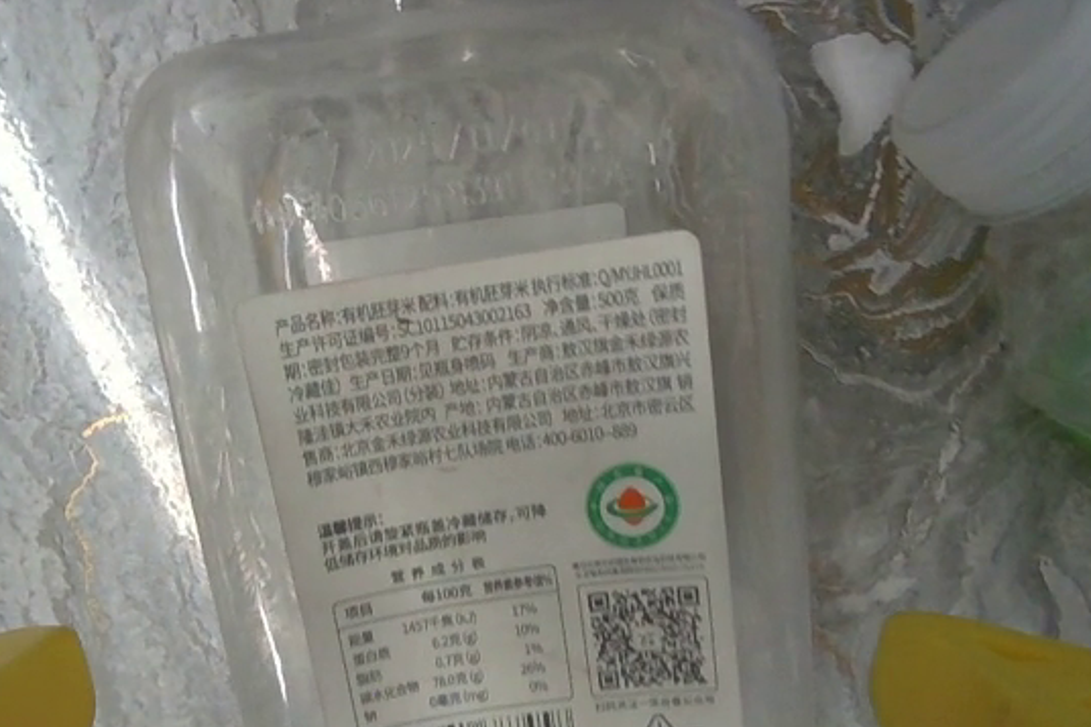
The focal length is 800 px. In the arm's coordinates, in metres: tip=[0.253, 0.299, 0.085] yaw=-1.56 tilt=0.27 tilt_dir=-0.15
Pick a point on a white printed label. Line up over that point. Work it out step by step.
White printed label: pixel (548, 699)
Spot straight below the gripper: (463, 472)
Gap right in the picture ≈ 0.011 m
Gap up in the picture ≈ -0.019 m
Picture right, in the arm's axes = (cos(yaw), sin(yaw)) = (cos(-1.56), sin(-1.56)) = (0.011, -1.000)
Picture up, in the arm's axes = (-sin(yaw), cos(yaw)) = (1.000, 0.011)
Move = gap right * picture right + gap up * picture up = 0.011 * (0.011, -1.000) + (-0.019) * (1.000, 0.011) = (-0.019, -0.011) m
New position = tip + move = (0.253, 0.299) + (-0.019, -0.011) = (0.234, 0.288) m
Distance to move = sqrt((-0.019)^2 + (-0.011)^2) = 0.022 m
Lined up before moving (within 0.02 m)? 0.022 >= 0.02, so no
